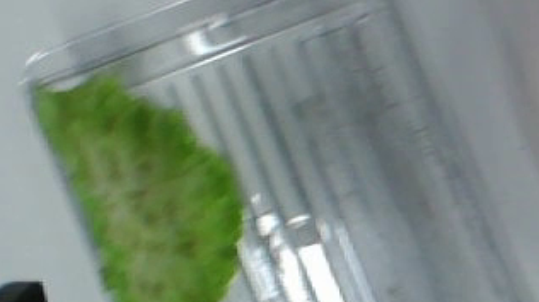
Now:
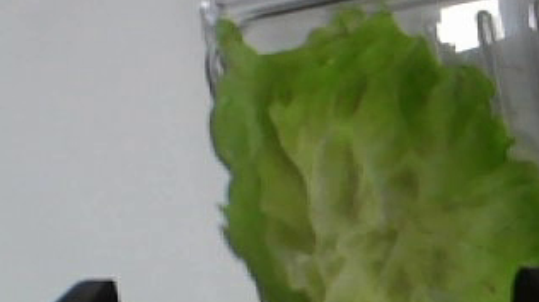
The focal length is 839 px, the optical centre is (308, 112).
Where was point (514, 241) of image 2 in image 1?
[207, 191]
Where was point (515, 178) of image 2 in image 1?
[202, 158]
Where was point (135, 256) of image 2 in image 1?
[0, 261]
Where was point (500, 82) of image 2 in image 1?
[188, 114]
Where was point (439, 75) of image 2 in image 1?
[155, 113]
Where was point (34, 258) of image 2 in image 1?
out of view
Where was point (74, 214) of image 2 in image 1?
out of view
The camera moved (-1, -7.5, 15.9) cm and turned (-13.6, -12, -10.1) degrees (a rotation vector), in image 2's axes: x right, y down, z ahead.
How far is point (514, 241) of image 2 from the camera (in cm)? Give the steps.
Match in image 1: (207, 191)
Lens distortion: small
Corrected for the turn = (207, 191) rotated by (13.6, 12, 10.1) degrees = (389, -12)
Parallax in y = -12 - 241 = -253 px
Pixels from centre = -12 - 112 = -124 px
Depth = (focal length * move down - pixels from centre * move ahead) / parallax = (839 * (-7.5) - (-124) * 15.9) / (-253) = (-6292.5 - (-1971.6)) / (-253) = -4320.9 / (-253) = 17.1 cm
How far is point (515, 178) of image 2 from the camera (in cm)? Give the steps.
Match in image 1: (202, 158)
Lens distortion: small
Corrected for the turn = (202, 158) rotated by (13.6, 12, 10.1) degrees = (389, -46)
Parallax in y = -46 - 178 = -224 px
Pixels from centre = -46 - 112 = -158 px
Depth = (focal length * move down - pixels from centre * move ahead) / parallax = (839 * (-7.5) - (-158) * 15.9) / (-224) = (-6292.5 - (-2512.2)) / (-224) = -3780.3 / (-224) = 16.9 cm
